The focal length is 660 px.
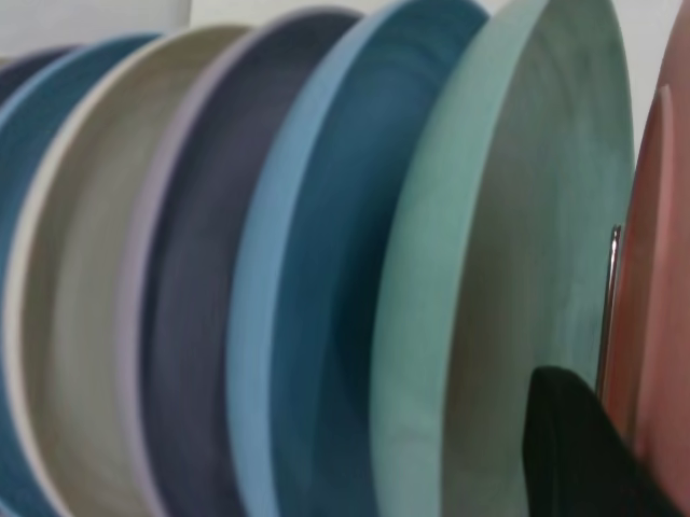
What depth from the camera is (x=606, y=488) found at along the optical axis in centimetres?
8.8

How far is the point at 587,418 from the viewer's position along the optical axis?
0.349 feet

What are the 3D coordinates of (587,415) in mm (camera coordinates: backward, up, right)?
(-107, -24, 38)

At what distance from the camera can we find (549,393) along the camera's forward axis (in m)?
0.11

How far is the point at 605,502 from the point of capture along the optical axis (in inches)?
3.35

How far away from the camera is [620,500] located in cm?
8.6

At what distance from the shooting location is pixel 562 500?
3.36 inches

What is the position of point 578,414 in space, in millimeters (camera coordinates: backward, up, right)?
(-107, -24, 36)

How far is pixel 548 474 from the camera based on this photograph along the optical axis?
9.3cm

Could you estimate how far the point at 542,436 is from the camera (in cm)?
10.4
